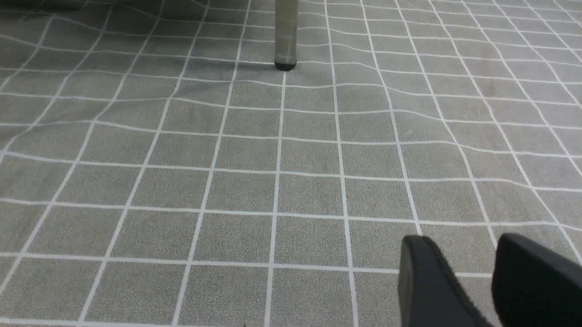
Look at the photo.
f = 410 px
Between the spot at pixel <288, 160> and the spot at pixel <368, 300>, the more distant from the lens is the spot at pixel <288, 160>.
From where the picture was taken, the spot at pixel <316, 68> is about 41 cm away.
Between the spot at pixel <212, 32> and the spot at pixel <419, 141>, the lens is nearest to the spot at pixel <419, 141>.
